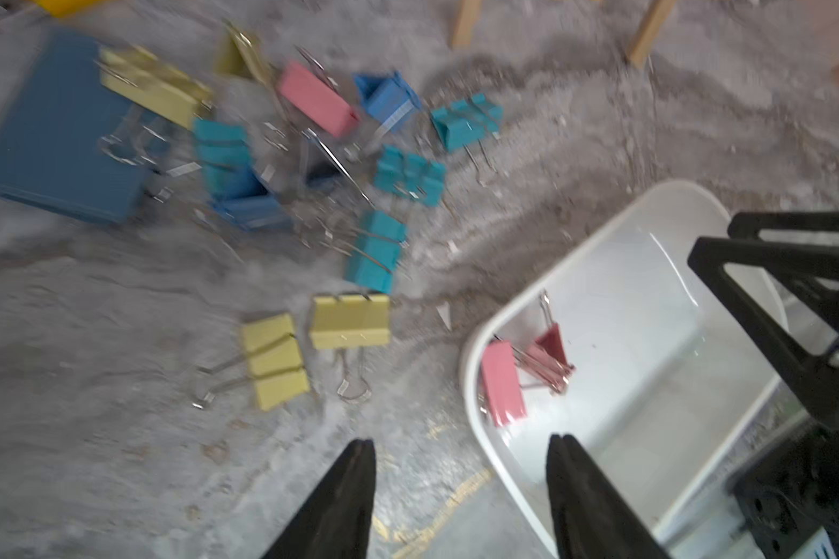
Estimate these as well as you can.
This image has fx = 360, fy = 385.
true length of the yellow clip located at (350, 318) = 5.0 cm
the blue clip located at (465, 122) grip opening = 3.7 cm
further back: the yellow clip located at (350, 318) or the blue clip located at (465, 122) = The blue clip
